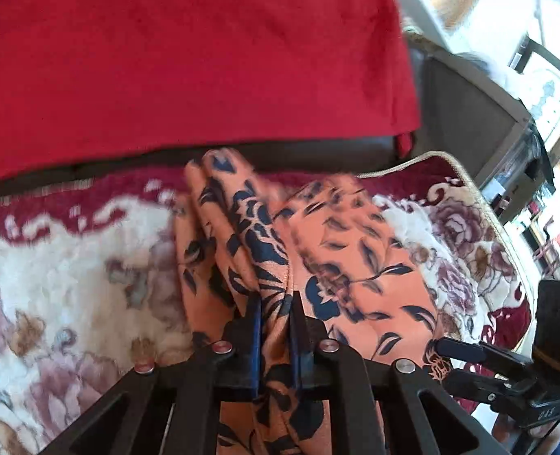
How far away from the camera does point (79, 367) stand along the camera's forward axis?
0.410 ft

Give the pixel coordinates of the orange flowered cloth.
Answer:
(353,279)

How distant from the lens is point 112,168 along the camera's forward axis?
0.295 meters

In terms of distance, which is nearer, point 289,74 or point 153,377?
point 153,377

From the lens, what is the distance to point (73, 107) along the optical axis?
0.222 meters

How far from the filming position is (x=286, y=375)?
86 millimetres

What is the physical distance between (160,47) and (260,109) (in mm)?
187

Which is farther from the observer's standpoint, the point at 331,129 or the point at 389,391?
the point at 331,129

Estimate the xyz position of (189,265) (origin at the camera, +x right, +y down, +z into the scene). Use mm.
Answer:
(-61, 26, 161)

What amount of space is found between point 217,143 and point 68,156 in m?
0.230

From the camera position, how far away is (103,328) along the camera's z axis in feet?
0.495

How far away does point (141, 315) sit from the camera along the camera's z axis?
0.556 ft

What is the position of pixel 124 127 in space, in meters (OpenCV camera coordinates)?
(-0.212, -0.138, 0.277)

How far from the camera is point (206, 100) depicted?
1.052 feet

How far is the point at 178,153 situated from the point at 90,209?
0.513 ft

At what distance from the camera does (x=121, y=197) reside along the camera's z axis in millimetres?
247

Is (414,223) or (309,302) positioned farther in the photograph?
(414,223)

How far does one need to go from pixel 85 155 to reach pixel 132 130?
0.254ft
